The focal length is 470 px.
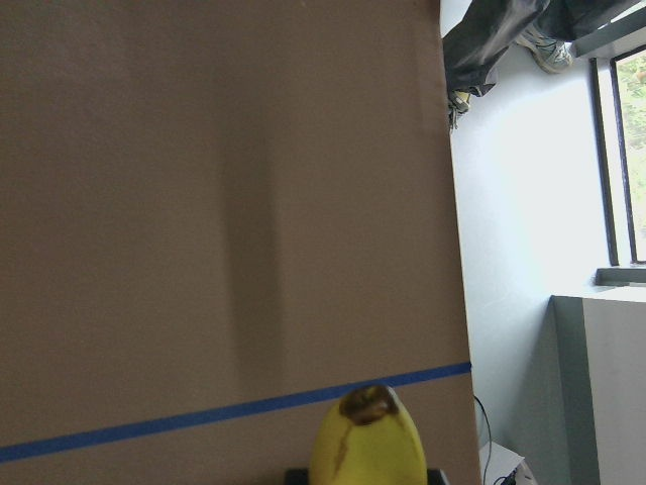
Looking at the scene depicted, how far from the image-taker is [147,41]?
341 mm

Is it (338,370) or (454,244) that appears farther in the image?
(454,244)

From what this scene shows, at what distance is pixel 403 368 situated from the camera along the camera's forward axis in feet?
1.368

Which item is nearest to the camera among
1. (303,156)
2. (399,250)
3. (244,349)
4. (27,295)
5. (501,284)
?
(27,295)

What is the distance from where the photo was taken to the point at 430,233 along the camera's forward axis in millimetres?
430

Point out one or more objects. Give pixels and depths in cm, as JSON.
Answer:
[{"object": "matte brown worktop", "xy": [201, 201], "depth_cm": 35.4}]

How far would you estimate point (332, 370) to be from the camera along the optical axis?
0.390 meters

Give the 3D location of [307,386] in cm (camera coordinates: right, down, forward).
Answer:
(-1.3, 11.9, 38.0)

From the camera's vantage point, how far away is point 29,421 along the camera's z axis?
0.303 metres

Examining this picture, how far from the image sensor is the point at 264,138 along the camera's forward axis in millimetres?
377

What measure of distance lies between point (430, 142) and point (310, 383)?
0.240m

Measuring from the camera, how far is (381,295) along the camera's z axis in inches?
16.20

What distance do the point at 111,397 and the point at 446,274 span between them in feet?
0.972

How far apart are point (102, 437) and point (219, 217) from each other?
17.4cm

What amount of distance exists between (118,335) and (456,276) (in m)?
0.296

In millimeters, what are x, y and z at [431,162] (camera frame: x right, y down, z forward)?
(100, -73, 430)

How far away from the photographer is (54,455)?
0.308 meters

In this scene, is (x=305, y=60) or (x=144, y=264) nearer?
(x=144, y=264)
